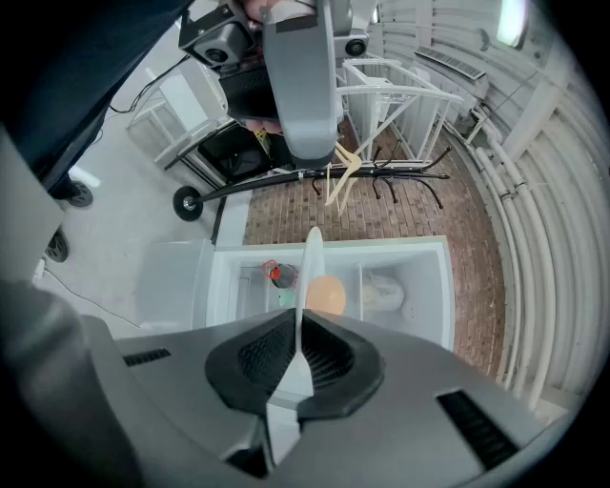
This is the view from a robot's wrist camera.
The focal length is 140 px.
Looking at this photo, what's the depth of the spot at (x=405, y=294)?
519 millimeters

Camera-to-spot at (x=202, y=172) range?
906 millimeters

Which is the closer of the two, the spot at (x=190, y=152) or the spot at (x=392, y=122)?
The spot at (x=190, y=152)

The spot at (x=344, y=211) and the spot at (x=251, y=251): which one is nearer to the camera?
The spot at (x=251, y=251)

Kindly provide the distance between the spot at (x=352, y=188) and the spot at (x=405, y=294).
927 millimeters

